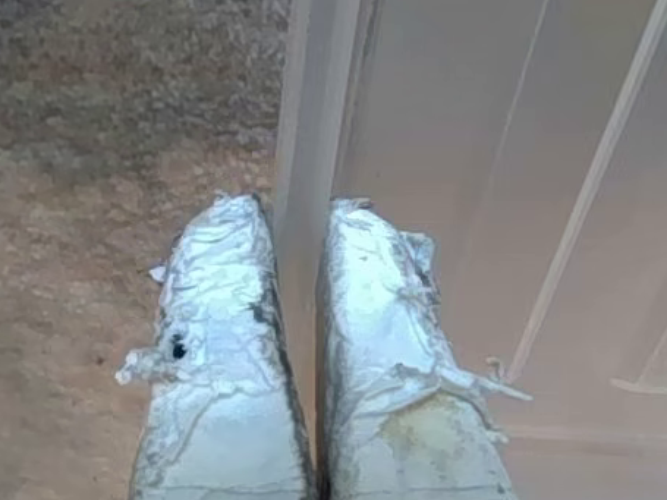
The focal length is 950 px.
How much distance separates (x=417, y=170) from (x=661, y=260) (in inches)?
2.85

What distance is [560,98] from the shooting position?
0.235 m

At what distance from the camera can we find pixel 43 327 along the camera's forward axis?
348mm

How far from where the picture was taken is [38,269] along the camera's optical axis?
1.076 ft

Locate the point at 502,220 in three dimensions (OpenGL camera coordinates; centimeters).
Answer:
(4.4, 0.7, -25.8)

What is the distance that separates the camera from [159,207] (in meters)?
0.299

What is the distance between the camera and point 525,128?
240 millimetres

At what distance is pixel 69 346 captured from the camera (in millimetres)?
354

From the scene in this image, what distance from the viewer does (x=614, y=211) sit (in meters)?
0.256

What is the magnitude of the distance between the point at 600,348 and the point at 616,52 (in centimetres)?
9.5

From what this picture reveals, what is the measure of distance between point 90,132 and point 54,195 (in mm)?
31

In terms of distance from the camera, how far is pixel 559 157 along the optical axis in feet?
0.805

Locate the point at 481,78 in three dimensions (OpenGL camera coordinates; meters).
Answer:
(0.034, 0.040, -0.231)

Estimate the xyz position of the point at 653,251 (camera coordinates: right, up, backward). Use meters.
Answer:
(0.084, -0.001, -0.264)

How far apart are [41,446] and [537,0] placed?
28.9cm

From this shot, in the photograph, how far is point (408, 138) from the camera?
24.2cm
